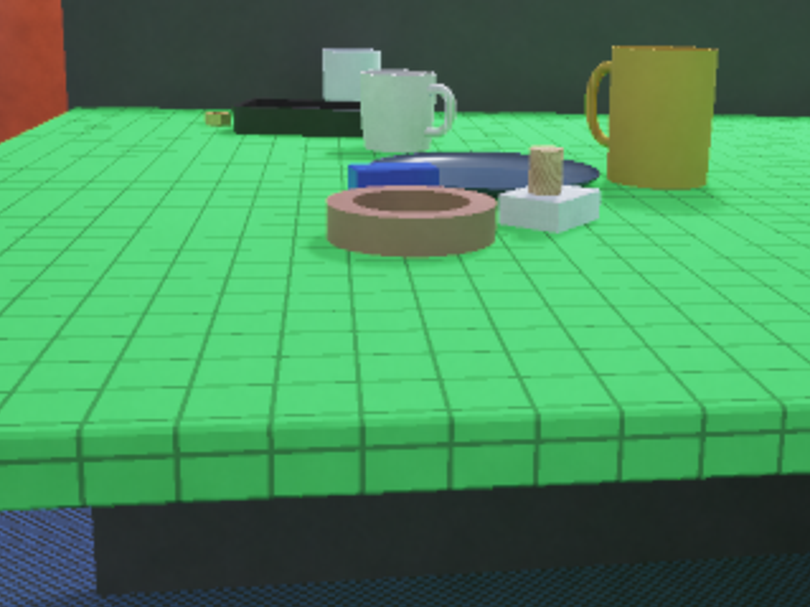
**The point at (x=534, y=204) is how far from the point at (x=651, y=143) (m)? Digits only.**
0.20

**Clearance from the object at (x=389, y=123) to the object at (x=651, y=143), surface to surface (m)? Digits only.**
0.14

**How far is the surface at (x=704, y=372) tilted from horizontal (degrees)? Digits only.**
0

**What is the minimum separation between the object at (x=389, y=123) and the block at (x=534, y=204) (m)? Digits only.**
0.28

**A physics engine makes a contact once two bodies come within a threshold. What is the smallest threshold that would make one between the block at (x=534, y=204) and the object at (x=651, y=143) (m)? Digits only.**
0.14

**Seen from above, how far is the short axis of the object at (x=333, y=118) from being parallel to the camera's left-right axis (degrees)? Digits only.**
85

